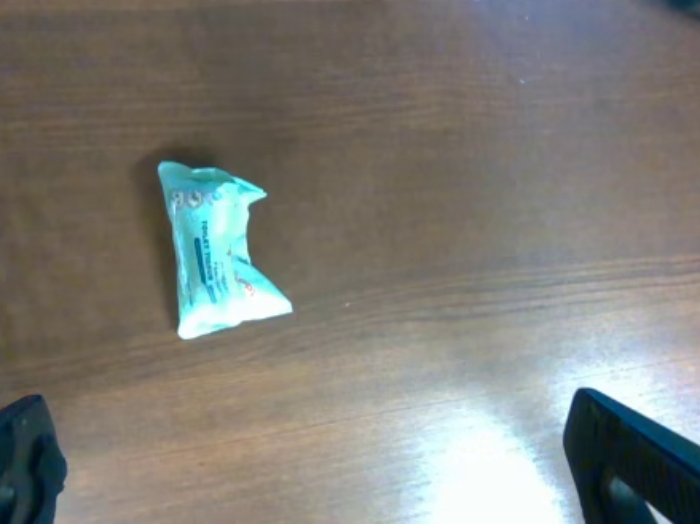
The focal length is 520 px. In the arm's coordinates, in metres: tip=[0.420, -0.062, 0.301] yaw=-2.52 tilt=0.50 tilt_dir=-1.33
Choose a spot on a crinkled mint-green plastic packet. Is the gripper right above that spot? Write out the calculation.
Crinkled mint-green plastic packet: at (228, 295)
Going straight down, the gripper lands at: (235, 288)
Offset right in the picture ~ -0.004 m
Offset up in the picture ~ -0.004 m
Picture right, in the arm's axes = (cos(yaw), sin(yaw)) = (cos(-2.52), sin(-2.52)) = (-0.813, -0.582)
Picture up, in the arm's axes = (-sin(yaw), cos(yaw)) = (0.582, -0.813)
Move = offset right * picture right + offset up * picture up = -0.004 * (-0.813, -0.582) + (-0.004) * (0.582, -0.813) = (0.001, 0.006) m
Goal = tip + move = (0.420, -0.062) + (0.001, 0.006) = (0.421, -0.056) m
Length of the move = sqrt(0.001**2 + 0.006**2) = 0.006 m
Lined up (within 0.02 m)? 0.006 < 0.02, so yes
